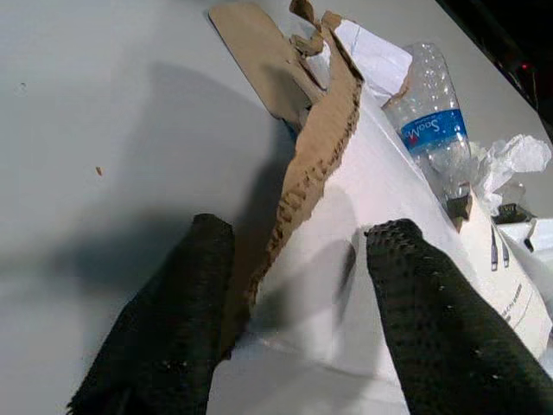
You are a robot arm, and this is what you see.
Prompt: From where the camera stands, is the spot at pixel (37,275) or the spot at pixel (491,185) closer?
Response: spot at pixel (37,275)

Prompt: How far is the spot at pixel (277,335) from me, looking through this camera? Give it in inches.
Response: 4.0

Prompt: Give the 3D distance separating the spot at pixel (464,302) and the spot at pixel (37,275). Give it in inches.
Response: 4.2

Prompt: delta depth the spot at pixel (302,402) vs the spot at pixel (464,302)? Give it in inches.
Response: 2.1

Prompt: How far does the spot at pixel (60,23) lie from the point of view of this shot? Give it in inches.
Response: 5.3

